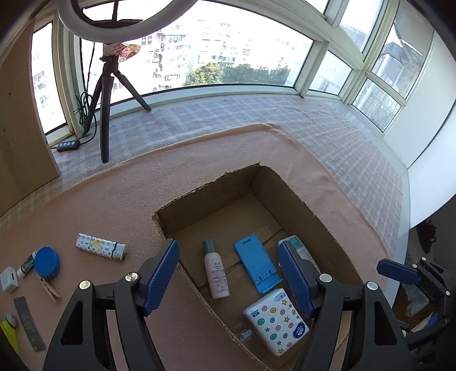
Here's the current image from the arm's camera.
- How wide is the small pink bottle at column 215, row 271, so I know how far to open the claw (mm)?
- 21 mm.
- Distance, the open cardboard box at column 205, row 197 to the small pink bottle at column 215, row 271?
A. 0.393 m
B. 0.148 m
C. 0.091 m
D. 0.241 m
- C
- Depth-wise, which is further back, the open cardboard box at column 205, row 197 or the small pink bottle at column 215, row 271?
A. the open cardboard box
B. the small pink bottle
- A
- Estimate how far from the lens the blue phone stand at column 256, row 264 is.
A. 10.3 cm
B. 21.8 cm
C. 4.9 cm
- B
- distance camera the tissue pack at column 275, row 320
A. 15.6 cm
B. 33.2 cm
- A
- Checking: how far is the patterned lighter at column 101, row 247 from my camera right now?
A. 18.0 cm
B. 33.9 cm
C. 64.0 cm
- A
